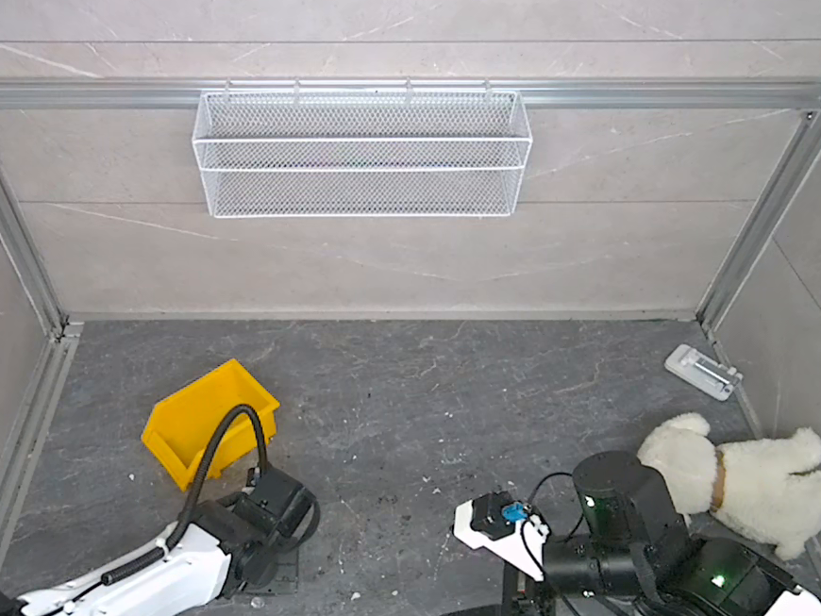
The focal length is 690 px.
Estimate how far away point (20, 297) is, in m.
1.187
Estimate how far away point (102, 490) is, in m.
1.012
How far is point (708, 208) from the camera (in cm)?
110.9
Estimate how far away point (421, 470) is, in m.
1.030
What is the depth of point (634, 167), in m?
1.047
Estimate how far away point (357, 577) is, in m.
0.923
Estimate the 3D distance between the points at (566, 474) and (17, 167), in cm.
91.4
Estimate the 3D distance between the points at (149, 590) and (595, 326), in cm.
94.7
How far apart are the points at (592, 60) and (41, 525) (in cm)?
99.6
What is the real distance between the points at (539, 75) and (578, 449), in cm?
54.5
